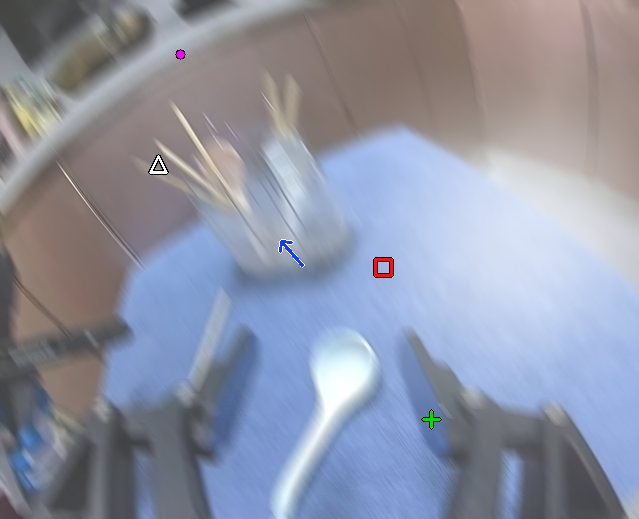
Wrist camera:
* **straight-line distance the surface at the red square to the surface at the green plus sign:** 22 cm
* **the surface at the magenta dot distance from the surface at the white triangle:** 21 cm
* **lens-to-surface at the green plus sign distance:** 7 cm
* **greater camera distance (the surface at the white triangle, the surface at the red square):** The surface at the white triangle
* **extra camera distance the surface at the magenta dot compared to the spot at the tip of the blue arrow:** 10 cm
